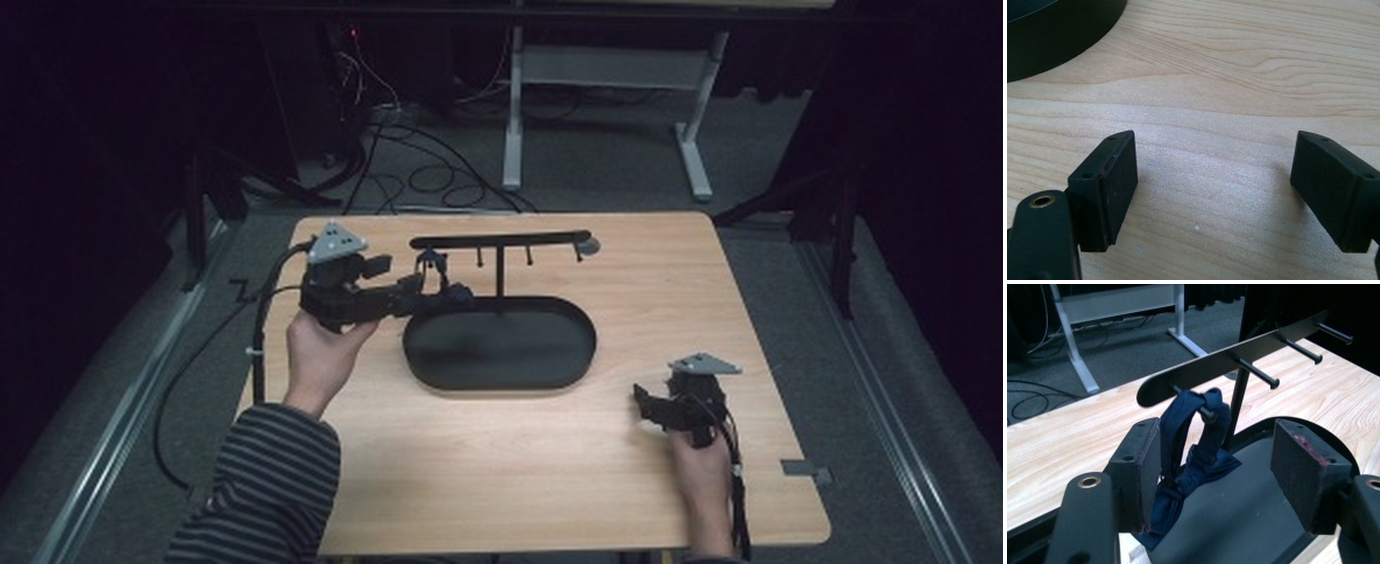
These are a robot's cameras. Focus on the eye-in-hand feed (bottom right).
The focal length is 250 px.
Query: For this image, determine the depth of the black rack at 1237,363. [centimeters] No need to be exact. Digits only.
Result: 21
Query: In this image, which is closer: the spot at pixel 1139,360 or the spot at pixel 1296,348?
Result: spot at pixel 1296,348
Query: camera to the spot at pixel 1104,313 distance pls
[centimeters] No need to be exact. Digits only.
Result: 147
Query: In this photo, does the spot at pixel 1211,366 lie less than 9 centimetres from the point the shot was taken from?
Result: nope
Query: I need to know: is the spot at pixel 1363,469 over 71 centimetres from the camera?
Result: nope
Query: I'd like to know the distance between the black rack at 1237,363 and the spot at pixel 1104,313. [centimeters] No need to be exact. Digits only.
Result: 150
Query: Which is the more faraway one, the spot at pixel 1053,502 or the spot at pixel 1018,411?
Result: spot at pixel 1018,411
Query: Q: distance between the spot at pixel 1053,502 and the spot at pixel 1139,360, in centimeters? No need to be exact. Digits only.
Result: 141
